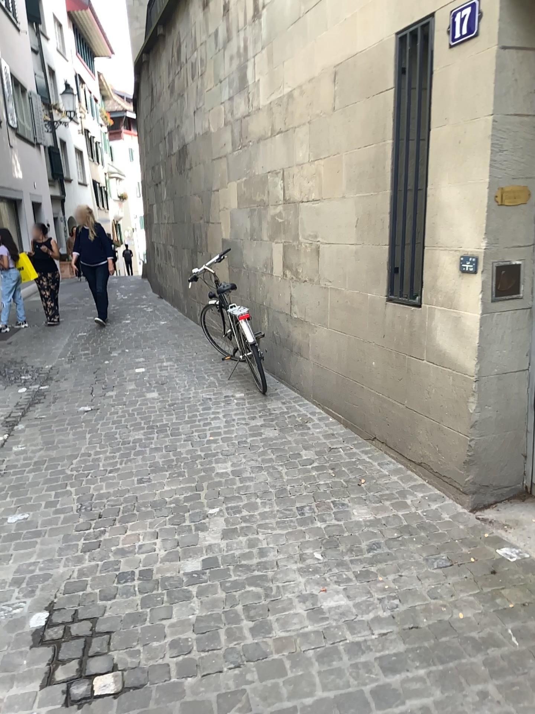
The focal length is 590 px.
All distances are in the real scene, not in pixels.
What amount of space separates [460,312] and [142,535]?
189cm

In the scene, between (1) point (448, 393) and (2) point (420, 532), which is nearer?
(2) point (420, 532)

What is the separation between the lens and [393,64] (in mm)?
3240

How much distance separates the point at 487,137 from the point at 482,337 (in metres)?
0.90

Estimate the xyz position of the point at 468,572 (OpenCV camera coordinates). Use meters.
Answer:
(0.82, 0.91, 2.42)

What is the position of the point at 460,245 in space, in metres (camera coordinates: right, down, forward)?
(0.92, -0.49, 2.81)

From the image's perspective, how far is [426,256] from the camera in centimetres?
303

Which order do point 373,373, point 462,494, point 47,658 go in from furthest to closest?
point 373,373
point 462,494
point 47,658

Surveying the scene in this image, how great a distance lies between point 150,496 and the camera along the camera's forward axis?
328 centimetres

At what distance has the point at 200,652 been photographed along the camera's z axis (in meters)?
2.09

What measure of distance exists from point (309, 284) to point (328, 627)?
2.73m

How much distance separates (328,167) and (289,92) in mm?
971

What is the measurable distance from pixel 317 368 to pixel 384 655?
258 cm

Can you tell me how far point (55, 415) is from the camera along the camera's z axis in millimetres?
4727

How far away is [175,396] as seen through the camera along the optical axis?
495cm

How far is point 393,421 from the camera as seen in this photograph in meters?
3.52

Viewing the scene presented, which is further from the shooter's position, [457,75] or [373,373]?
[373,373]

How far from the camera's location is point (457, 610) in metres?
2.19

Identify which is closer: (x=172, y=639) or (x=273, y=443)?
(x=172, y=639)

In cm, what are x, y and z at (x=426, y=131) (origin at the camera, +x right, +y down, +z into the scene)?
(84, -115, 312)

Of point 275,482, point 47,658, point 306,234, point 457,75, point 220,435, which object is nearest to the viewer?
point 47,658

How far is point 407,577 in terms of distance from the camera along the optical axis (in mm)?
2410

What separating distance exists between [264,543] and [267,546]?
0.03 m
